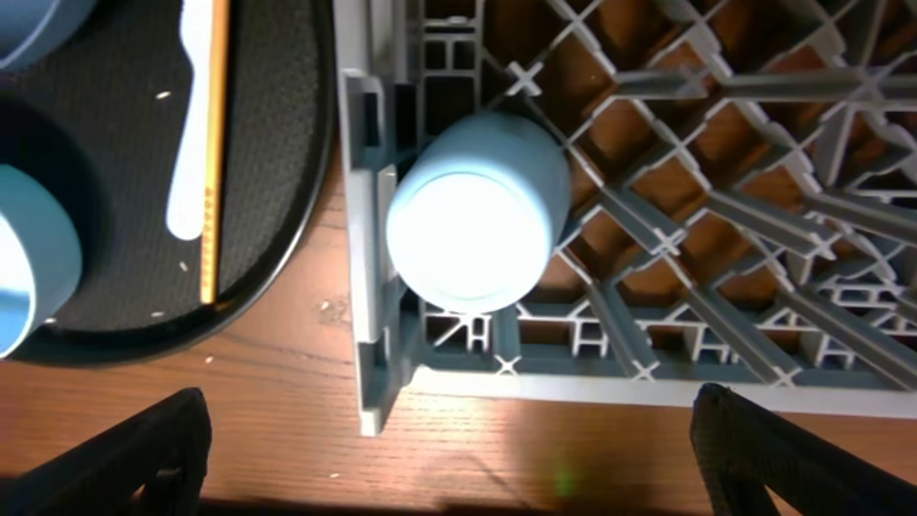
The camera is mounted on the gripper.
Question: How far is the small light-blue cup from my fingertips?
Answer: Roughly 2.9in.

Question: Distance, please: fingertips to the grey dishwasher rack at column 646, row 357.
Answer: 4.5in in a straight line.

